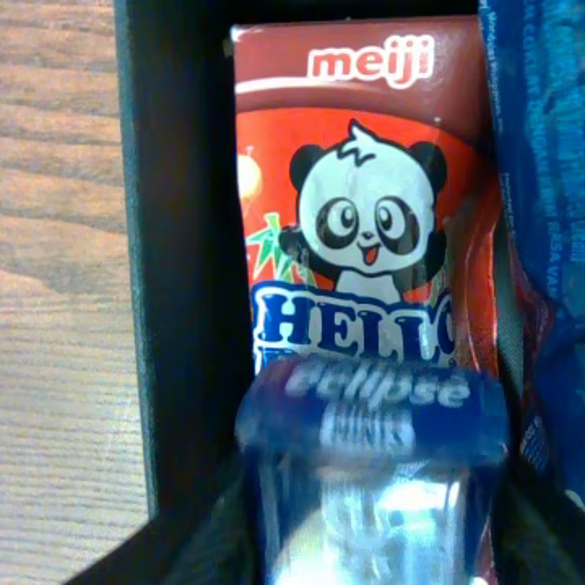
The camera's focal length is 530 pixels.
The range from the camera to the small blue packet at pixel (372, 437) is 74 mm.
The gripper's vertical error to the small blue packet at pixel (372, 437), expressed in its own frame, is 21 mm up.
